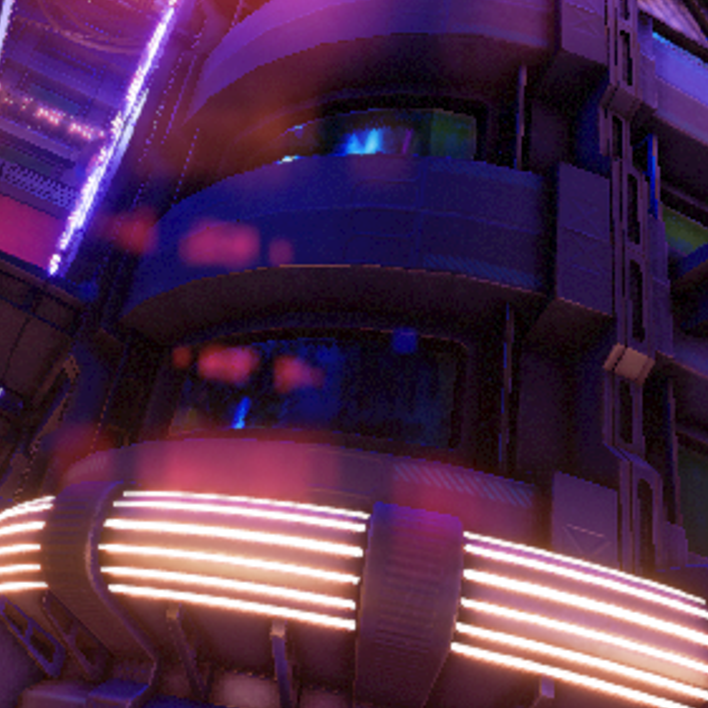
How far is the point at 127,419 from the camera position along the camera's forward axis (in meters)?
8.30

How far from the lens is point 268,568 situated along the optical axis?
5073 millimetres

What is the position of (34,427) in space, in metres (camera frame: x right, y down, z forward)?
(-5.39, 1.22, 12.90)

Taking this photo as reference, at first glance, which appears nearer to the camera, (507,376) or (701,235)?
(507,376)

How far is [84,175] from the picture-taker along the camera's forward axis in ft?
87.3

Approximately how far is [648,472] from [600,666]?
183cm

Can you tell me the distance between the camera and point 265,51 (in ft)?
29.9

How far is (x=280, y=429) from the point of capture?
22.8 ft

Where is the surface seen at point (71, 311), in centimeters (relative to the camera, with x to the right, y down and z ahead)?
(-365, -55, 989)

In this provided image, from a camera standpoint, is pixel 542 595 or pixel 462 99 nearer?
pixel 542 595

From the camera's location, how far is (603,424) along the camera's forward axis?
6.69 metres

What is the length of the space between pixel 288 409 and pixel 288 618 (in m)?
2.39

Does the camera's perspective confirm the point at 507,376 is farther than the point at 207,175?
No

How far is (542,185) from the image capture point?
25.0ft

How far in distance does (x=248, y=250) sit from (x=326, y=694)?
3818 millimetres

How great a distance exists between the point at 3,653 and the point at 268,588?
135 inches

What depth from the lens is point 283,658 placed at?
205 inches

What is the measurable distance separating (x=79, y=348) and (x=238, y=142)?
10.5 feet

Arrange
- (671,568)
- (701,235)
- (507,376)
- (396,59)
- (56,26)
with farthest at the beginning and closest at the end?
(56,26) → (701,235) → (396,59) → (507,376) → (671,568)

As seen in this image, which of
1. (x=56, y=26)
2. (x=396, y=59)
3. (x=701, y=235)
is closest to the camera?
(x=396, y=59)

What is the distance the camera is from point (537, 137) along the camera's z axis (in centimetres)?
850

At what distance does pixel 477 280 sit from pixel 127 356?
12.2ft

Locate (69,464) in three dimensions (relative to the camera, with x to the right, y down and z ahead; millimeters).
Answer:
(-2875, 1109, 7787)
